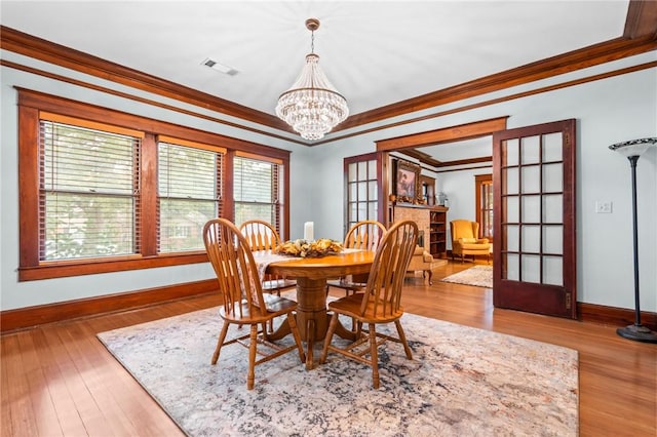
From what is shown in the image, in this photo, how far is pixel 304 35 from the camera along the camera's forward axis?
2639mm

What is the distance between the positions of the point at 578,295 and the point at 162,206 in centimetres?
476

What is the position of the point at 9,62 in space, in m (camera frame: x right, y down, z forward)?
(-2.86, -1.41, 2.68)

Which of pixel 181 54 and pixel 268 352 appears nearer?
pixel 268 352

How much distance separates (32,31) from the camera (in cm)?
260

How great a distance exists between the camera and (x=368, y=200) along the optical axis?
486 centimetres

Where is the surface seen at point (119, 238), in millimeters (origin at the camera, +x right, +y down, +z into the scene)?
(-2365, 227, 3379)

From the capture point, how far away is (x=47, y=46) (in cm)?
277

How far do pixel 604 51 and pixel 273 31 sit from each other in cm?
309

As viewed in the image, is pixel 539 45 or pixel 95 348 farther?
pixel 539 45

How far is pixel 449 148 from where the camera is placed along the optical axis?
6.73m

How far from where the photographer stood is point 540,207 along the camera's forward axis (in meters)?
3.26

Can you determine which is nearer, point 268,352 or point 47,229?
point 268,352

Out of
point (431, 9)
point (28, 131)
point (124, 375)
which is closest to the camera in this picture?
point (124, 375)

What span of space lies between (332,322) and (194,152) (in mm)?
3181

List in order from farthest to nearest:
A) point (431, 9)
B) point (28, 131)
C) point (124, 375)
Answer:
point (28, 131)
point (431, 9)
point (124, 375)

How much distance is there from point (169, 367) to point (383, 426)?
1469 mm

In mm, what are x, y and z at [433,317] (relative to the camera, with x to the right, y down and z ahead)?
(1107, 1042, 3139)

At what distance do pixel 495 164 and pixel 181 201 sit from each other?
3.97 metres

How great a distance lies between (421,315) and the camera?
3209 mm

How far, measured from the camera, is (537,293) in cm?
321

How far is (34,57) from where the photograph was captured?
2.78 m

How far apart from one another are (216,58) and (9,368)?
2994 millimetres
